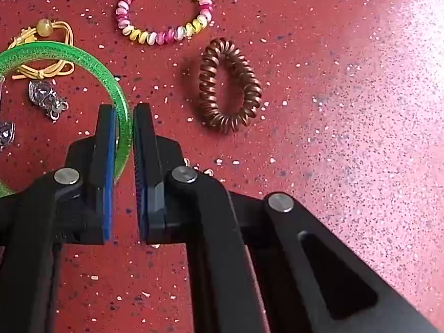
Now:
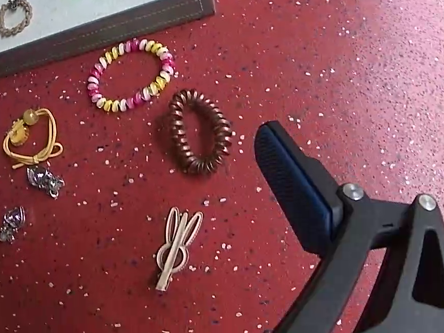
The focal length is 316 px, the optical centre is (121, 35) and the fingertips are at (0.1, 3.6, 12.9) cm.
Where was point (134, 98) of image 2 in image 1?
[166, 34]
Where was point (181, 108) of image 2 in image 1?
[217, 55]
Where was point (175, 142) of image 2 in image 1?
[202, 90]
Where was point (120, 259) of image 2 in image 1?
[113, 204]
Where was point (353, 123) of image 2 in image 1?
[367, 123]
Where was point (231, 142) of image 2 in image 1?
[259, 104]
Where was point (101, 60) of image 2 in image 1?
out of view
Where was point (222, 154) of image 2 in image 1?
[249, 114]
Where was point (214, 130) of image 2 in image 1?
[244, 88]
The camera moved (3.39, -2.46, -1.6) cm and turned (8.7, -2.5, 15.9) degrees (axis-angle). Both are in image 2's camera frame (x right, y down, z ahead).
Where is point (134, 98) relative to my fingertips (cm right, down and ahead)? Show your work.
Match in image 1: (166, 34)
Lens distortion: small
With the camera's turn undone = (166, 34) rotated by (-8.7, 2.5, -15.9) degrees = (185, 67)
Disparity in x = 185 - 134 = 51 px
Pixels from centre = 185 - 121 = 64 px
Depth = (focal length * move right - pixels from centre * move ahead) / disparity = (316 * 3.39 - 64 * (-1.6)) / 51 = (1071.24 - (-102.4)) / 51 = 1173.64 / 51 = 23.0 cm
Right of the camera = (x - centre x) * depth / focal length = (134 - 121) * 23.0 / 316 = 0.9 cm
Down from the camera = (y - centre y) * depth / focal length = (98 - 35) * 23.0 / 316 = 4.6 cm
From the fingertips = (right, down, depth) - fingertips = (0.9, 4.6, 23.0) - (0.1, 3.6, 12.9) = (0.8, 1.0, 10.1) cm
Between the fingers? no
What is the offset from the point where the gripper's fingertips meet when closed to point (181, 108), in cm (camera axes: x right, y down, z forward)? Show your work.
Match in image 1: (217, 55)
Lens distortion: small
With the camera's turn undone = (217, 55) rotated by (-8.7, 2.5, -15.9) degrees = (242, 74)
Disparity in x = 242 - 181 = 61 px
Pixels from centre = 242 - 121 = 121 px
Depth = (focal length * move right - pixels from centre * move ahead) / disparity = (316 * 3.39 - 121 * (-1.6)) / 61 = (1071.24 - (-193.6)) / 61 = 1264.84 / 61 = 20.7 cm
Right of the camera: about 4.1 cm
Down from the camera: about 4.9 cm
From the fingertips = (right, down, depth) - fingertips = (4.1, 4.9, 20.7) - (0.1, 3.6, 12.9) = (4.0, 1.3, 7.8) cm
Between the fingers? no
